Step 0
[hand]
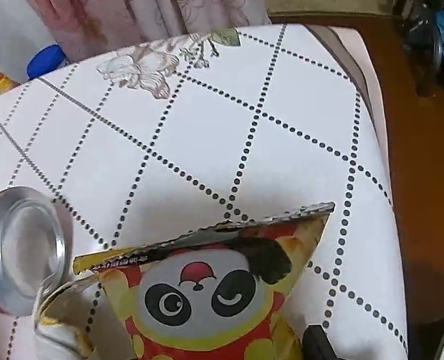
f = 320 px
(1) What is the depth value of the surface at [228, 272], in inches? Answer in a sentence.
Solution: The range from the camera to the surface at [228, 272] is 3.3 in.
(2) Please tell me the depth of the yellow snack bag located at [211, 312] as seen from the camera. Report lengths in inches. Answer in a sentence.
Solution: The depth of the yellow snack bag located at [211, 312] is 3.1 in.
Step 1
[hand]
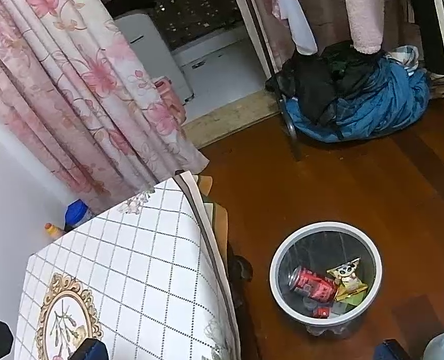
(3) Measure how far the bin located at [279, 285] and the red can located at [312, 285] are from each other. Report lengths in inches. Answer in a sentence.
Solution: From the bin located at [279, 285] to the red can located at [312, 285] it is 3.5 in.
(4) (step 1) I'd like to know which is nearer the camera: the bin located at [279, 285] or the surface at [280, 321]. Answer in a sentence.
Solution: Of the bin located at [279, 285] and the surface at [280, 321], the shallower in depth is the bin located at [279, 285].
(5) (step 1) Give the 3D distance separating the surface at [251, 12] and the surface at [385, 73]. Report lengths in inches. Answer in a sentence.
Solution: A straight line from the surface at [251, 12] to the surface at [385, 73] would be 21.0 in long.
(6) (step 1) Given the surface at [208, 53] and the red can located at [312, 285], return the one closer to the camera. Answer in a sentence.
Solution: For the surface at [208, 53] versus the red can located at [312, 285], closer to the camera is the red can located at [312, 285].
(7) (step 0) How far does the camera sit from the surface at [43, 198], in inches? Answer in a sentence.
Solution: Relative to the camera, the surface at [43, 198] sits at a depth of 5.7 in.
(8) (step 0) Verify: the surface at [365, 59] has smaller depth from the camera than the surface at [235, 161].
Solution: No.
